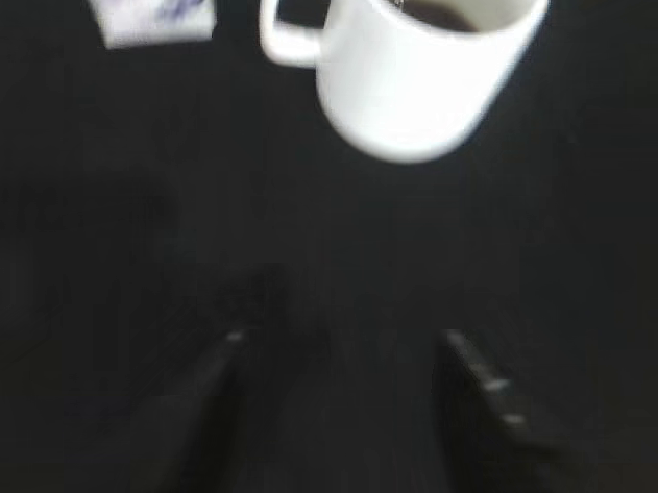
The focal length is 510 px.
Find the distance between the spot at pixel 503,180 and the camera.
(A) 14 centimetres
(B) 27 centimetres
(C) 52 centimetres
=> (B) 27 centimetres
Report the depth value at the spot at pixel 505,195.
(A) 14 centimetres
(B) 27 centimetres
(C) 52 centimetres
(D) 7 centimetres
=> (B) 27 centimetres
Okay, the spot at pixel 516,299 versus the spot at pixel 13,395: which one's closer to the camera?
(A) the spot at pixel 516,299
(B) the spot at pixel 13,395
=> (B) the spot at pixel 13,395
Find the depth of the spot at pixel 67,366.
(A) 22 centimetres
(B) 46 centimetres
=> (A) 22 centimetres
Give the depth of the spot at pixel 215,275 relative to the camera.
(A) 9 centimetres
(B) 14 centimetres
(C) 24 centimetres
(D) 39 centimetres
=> (C) 24 centimetres
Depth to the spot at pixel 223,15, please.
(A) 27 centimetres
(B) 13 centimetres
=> (A) 27 centimetres
